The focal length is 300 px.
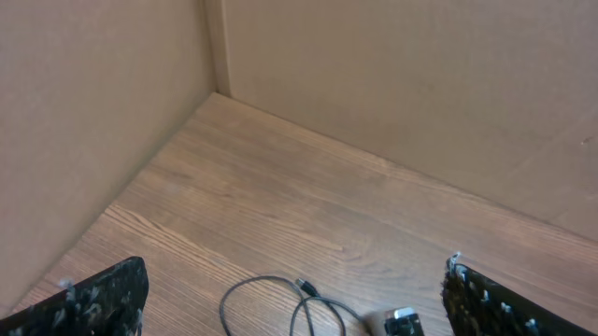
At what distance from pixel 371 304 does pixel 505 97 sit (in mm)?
433

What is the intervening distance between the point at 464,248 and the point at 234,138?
0.57 m

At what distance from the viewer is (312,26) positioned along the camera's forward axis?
56.7 cm

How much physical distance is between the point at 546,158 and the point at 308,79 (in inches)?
19.16

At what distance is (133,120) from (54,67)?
7.33 inches

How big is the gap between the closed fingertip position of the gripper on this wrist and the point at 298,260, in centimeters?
51.5

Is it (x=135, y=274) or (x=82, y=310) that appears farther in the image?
(x=135, y=274)

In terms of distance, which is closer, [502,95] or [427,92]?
[502,95]

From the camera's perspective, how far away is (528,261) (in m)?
0.62

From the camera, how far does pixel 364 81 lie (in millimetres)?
608

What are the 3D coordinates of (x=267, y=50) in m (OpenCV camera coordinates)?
(-0.070, -0.255, 0.656)

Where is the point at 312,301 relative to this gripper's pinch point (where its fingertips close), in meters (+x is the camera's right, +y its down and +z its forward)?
(0.023, 0.209, 0.455)

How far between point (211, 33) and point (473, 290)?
760mm

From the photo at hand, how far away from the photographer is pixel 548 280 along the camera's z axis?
23.83 inches

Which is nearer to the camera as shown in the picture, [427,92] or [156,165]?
[427,92]

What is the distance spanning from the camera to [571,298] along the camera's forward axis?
590 millimetres

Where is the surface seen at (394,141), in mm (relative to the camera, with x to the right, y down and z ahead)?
(215, -62, 690)

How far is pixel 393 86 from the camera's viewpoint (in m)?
0.59

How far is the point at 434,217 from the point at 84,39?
727mm

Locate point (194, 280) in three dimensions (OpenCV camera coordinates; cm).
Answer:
(-19.4, 20.6, 55.5)

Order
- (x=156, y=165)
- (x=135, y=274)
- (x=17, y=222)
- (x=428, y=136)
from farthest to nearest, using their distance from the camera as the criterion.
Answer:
(x=156, y=165) → (x=428, y=136) → (x=17, y=222) → (x=135, y=274)

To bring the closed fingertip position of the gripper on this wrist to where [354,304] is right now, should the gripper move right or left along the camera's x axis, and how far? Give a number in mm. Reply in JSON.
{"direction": "right", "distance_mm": 100}

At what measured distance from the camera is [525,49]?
1.466 feet

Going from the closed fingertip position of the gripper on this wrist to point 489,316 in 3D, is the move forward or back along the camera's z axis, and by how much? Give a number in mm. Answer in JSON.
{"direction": "back", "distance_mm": 20}

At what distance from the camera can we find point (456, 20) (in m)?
0.46

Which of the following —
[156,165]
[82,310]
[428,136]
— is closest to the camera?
[82,310]

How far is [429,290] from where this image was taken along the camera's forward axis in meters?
0.58
